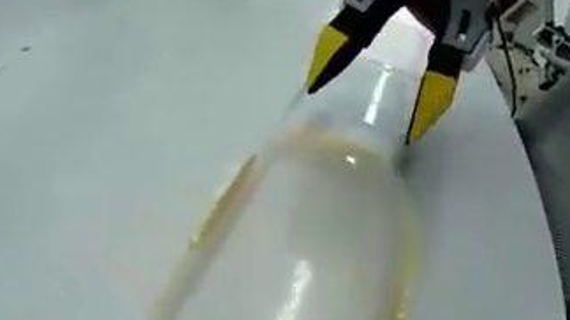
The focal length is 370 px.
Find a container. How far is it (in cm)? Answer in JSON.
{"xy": [278, 315], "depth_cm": 16.7}
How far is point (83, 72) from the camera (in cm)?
31.8
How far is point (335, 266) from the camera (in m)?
0.192
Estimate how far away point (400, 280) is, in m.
0.190
